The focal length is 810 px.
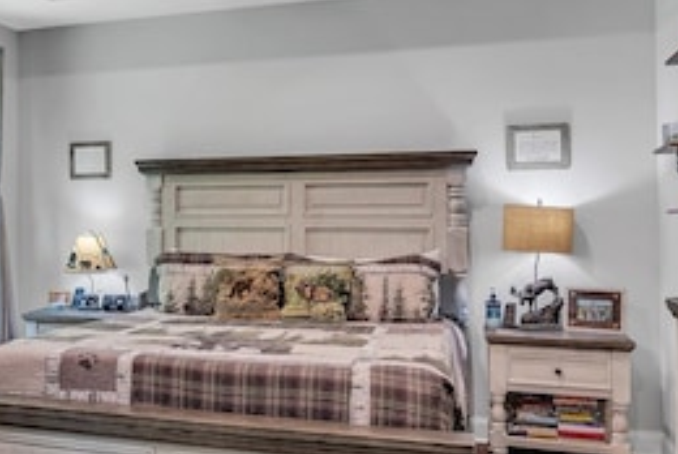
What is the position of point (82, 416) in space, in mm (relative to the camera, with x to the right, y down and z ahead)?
(-931, 690, 2803)

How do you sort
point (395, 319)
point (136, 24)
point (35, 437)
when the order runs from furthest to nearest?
point (136, 24) → point (395, 319) → point (35, 437)

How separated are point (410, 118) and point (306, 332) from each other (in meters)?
1.73

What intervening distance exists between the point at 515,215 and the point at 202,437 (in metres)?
2.39

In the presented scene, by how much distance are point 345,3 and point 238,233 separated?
1.51 m

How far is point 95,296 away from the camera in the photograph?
4784mm

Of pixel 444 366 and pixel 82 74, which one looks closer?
pixel 444 366

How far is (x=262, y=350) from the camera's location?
124 inches

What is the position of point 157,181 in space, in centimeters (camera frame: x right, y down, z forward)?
(-116, -29, 503)

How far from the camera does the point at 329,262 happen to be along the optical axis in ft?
14.9

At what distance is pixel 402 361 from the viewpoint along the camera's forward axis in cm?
290

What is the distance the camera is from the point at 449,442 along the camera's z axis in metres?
2.63

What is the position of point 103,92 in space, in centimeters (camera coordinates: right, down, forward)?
(-158, -91, 522)

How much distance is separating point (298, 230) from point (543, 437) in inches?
66.8

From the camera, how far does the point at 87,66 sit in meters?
5.23

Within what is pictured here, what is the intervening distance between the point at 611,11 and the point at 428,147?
1.16 m

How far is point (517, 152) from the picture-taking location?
4.83 metres

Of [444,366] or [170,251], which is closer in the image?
[444,366]

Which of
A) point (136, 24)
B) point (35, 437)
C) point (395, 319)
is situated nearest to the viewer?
point (35, 437)

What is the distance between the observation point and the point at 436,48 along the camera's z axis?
490 cm

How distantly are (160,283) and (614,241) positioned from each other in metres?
2.49

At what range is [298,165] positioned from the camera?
191 inches

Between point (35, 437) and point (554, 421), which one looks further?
point (554, 421)
